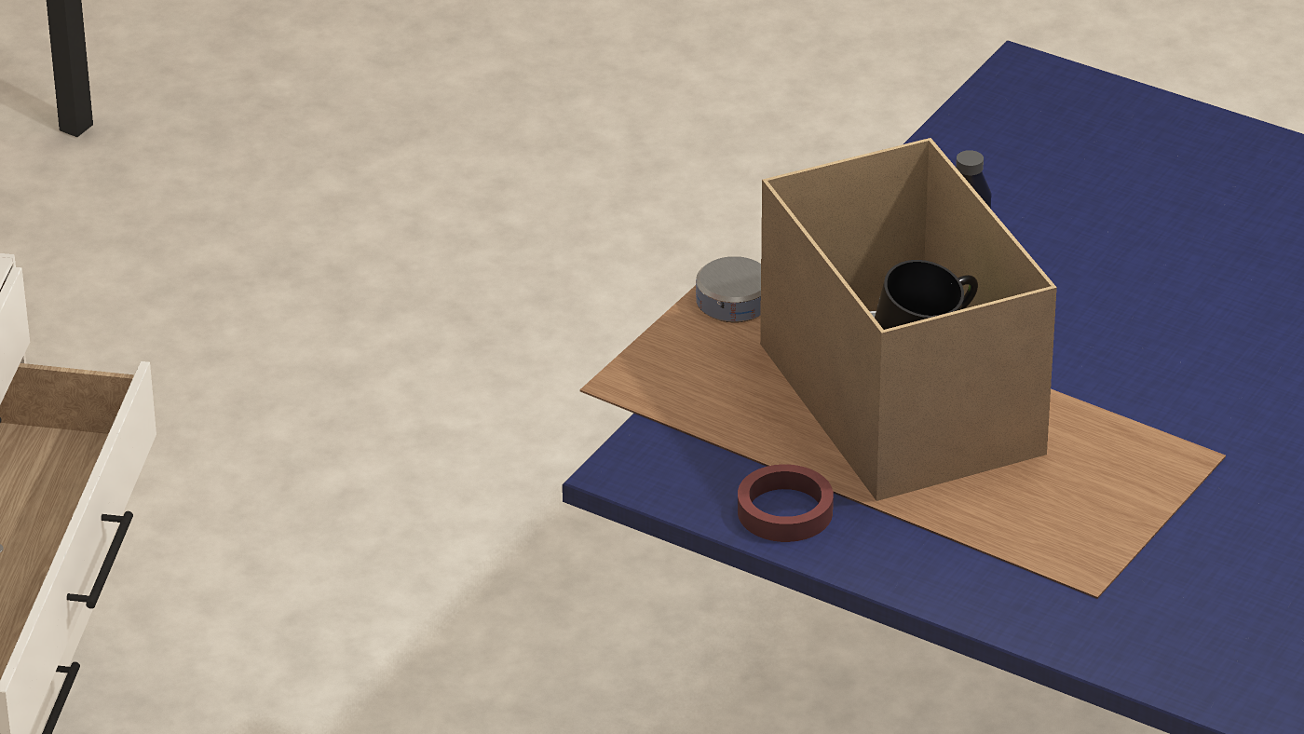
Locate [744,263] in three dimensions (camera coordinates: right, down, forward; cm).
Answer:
(10.3, -11.6, 506.5)

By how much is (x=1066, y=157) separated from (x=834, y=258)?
447 millimetres

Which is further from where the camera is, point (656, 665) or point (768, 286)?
point (656, 665)

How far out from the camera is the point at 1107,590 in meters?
4.669

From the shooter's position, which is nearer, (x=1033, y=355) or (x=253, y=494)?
(x=1033, y=355)

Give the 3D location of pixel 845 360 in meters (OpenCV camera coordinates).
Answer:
(0.202, -0.006, 4.768)

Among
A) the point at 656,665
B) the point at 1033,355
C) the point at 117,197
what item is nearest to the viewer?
the point at 1033,355

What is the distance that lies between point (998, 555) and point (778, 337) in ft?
1.292

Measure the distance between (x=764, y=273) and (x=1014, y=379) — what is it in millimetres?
331

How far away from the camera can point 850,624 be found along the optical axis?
19.270 feet

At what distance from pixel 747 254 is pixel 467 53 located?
676 mm

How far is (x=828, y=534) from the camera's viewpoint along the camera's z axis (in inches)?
186.75

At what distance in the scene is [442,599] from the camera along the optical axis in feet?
19.416

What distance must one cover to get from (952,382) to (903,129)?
6.840 feet

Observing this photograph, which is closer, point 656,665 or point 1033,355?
point 1033,355

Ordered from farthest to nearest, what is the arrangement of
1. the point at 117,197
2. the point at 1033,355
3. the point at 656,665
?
1. the point at 117,197
2. the point at 656,665
3. the point at 1033,355

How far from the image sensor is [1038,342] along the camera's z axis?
15.569 ft

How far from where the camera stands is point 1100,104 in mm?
5382

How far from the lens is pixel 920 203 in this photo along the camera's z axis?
4.975 meters

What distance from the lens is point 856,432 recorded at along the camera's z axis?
4.789 meters

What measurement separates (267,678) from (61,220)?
107.8 centimetres

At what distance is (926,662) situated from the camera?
5813mm

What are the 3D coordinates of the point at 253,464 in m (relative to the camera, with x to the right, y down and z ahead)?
(-0.537, 0.131, 6.146)
